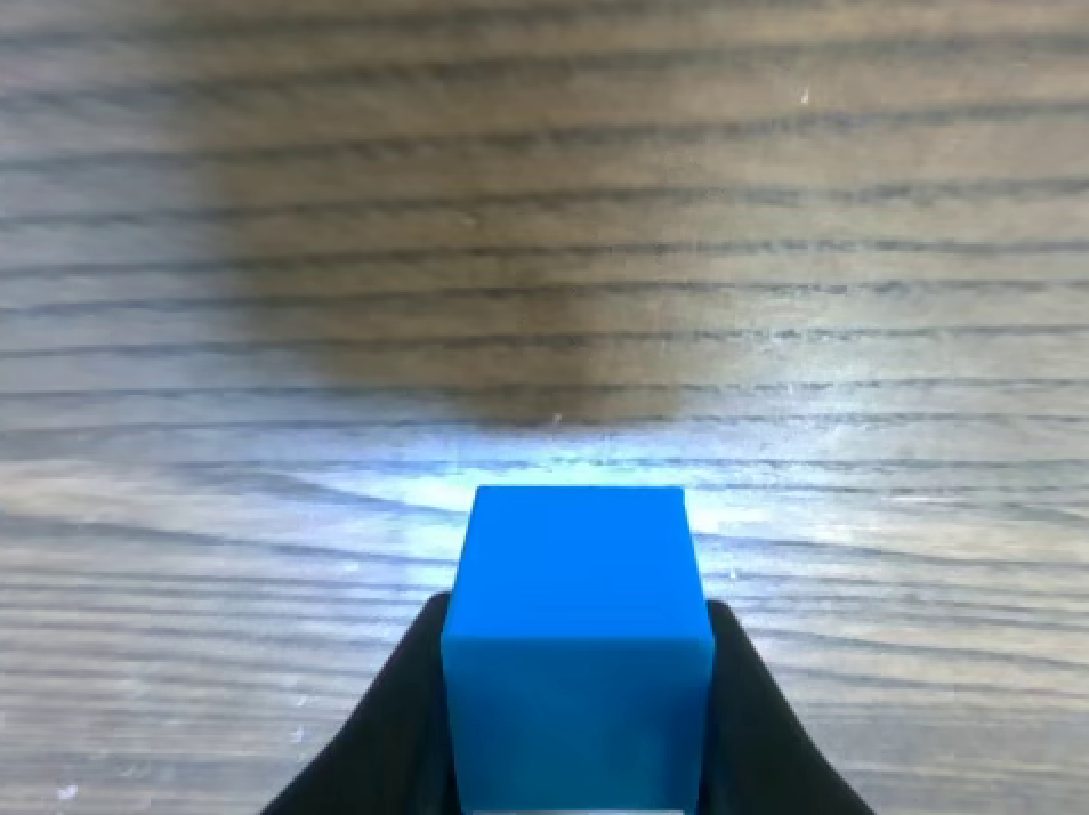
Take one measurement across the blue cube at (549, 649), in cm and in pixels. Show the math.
Real size: about 2.7 cm
Opposite edges: (444, 649), (713, 649)
Size in pixels = 713 - 444 = 269 px
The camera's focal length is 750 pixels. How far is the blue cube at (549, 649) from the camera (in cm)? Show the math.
Distance from the camera = focal length * real size / size in pixels = 750 * 2.7 / 269 = 7.5 cm
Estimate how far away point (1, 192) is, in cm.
10.7
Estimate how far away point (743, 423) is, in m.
0.128
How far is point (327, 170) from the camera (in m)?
0.107
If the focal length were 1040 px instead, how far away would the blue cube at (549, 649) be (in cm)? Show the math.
Distance from the camera = focal length * real size / size in pixels = 1040 * 2.7 / 269 = 10.4 cm
